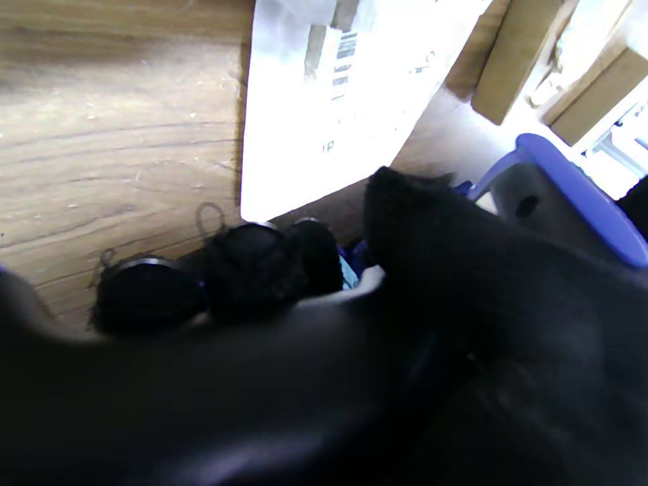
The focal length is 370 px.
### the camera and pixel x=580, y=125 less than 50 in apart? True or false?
True.

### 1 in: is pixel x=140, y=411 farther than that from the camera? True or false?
True.

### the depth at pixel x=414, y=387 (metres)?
~0.075 m.

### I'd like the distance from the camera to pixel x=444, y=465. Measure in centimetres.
~6.1 cm.

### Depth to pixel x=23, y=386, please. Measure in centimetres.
~5.3 cm.

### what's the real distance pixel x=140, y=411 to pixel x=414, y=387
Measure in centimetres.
~5.0 cm.

